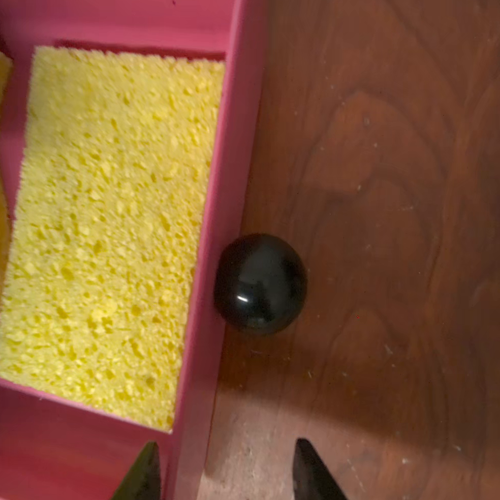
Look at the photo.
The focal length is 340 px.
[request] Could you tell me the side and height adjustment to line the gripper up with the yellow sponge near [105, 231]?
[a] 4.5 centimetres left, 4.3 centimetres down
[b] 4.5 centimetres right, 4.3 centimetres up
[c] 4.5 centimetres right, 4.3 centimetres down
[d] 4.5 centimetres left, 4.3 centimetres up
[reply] d
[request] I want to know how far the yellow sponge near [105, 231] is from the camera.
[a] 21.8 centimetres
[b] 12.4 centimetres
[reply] b
